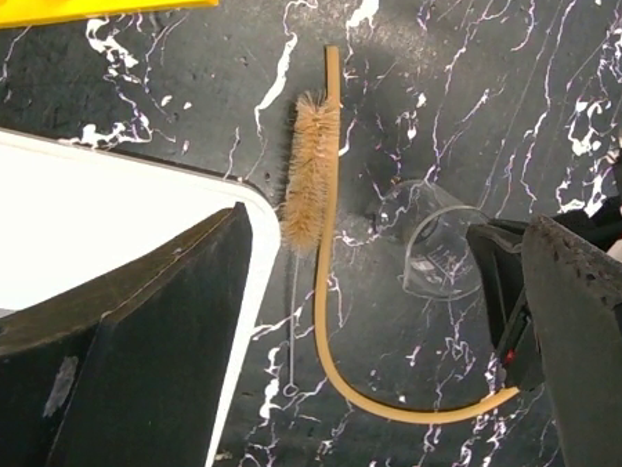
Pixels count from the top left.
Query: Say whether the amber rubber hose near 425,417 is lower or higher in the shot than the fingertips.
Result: lower
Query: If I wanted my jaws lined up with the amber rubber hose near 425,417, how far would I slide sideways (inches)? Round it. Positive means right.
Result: +1
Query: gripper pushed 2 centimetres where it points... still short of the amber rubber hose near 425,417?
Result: yes
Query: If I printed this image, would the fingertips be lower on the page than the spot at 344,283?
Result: no
